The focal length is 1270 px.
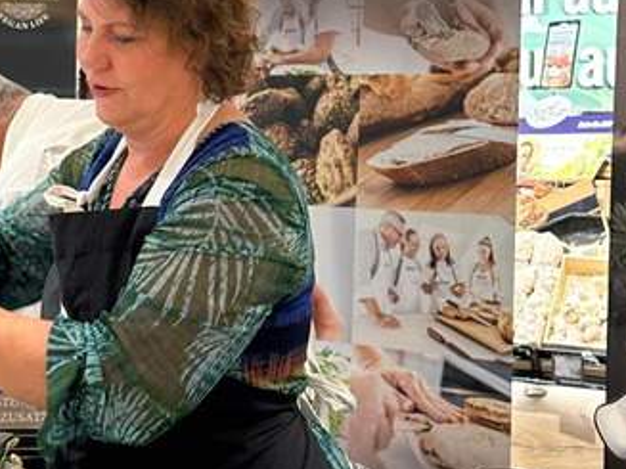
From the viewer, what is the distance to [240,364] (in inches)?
98.9

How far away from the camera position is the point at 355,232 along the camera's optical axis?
449cm

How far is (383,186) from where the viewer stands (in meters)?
4.43

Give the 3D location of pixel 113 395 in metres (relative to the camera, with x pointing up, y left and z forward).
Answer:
(-0.28, 0.35, 2.24)

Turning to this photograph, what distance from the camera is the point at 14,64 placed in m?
4.41

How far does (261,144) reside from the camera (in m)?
2.50

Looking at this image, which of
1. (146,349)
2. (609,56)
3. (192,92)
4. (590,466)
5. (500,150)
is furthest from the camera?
(609,56)

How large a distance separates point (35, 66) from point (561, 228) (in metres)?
4.00

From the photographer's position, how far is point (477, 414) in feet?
14.4

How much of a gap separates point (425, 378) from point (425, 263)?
405 mm

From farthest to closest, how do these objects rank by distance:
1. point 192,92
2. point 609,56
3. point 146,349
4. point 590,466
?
point 609,56
point 590,466
point 192,92
point 146,349

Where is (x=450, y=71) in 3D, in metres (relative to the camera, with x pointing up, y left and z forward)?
(0.55, -0.46, 4.30)

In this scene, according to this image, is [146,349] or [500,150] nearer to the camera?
[146,349]

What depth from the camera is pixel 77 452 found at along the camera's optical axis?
257 centimetres

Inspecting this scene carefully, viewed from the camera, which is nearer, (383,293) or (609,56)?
(383,293)

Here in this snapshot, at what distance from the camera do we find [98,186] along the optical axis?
279 centimetres

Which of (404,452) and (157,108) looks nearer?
(157,108)

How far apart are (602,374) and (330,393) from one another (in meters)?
3.46

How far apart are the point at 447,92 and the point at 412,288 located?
0.68 metres

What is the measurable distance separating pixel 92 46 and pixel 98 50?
0.02m

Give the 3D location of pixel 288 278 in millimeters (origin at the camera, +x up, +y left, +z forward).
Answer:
(-84, 47, 2427)

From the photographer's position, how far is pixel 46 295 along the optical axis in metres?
2.79

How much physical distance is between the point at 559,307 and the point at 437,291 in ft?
9.95
